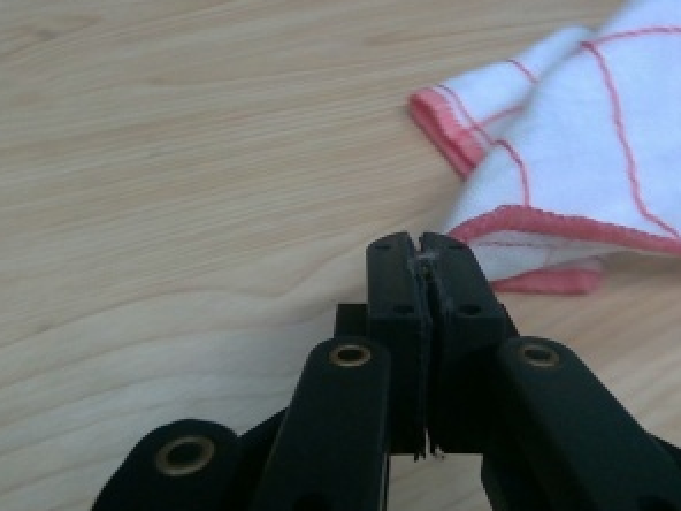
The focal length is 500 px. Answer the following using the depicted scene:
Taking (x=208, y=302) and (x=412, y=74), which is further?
(x=412, y=74)

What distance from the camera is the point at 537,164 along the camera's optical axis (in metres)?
0.138

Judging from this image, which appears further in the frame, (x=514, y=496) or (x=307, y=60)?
(x=307, y=60)

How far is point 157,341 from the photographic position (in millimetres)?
140

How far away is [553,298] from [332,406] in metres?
0.107

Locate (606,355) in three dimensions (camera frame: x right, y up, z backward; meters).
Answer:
(0.075, -0.028, -0.136)

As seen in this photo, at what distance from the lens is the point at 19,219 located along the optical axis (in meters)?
0.164

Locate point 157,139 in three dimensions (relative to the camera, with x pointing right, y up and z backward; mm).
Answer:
(-66, 42, -183)

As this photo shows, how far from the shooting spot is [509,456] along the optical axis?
0.068 meters

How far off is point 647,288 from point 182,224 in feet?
0.482

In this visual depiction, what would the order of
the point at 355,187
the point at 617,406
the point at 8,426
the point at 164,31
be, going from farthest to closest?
the point at 164,31 → the point at 355,187 → the point at 8,426 → the point at 617,406

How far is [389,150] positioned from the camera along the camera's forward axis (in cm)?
18.0

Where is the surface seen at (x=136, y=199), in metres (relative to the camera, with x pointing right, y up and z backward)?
(-0.067, 0.019, -0.168)

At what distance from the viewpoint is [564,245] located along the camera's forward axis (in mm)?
138

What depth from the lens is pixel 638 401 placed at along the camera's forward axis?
129 millimetres

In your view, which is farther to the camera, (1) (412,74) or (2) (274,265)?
(1) (412,74)

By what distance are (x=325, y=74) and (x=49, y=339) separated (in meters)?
0.138

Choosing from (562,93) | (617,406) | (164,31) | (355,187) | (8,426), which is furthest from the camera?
(164,31)

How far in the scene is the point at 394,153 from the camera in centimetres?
18.0

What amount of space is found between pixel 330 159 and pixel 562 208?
0.081 meters

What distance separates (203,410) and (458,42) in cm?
18.1

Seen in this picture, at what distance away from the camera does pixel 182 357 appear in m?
0.137
